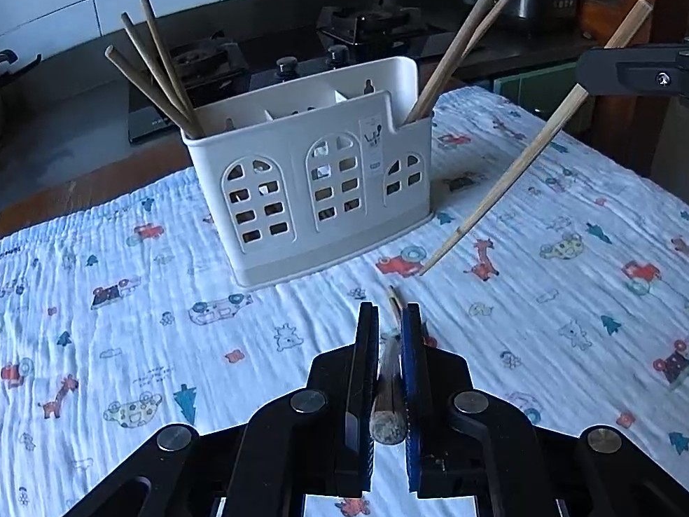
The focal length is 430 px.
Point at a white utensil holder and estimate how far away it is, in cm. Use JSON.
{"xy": [314, 174], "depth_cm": 31.4}
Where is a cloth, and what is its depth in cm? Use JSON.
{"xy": [594, 300], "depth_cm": 32.0}
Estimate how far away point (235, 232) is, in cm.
31.4
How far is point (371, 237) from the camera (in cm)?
37.9
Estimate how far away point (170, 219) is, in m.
0.425
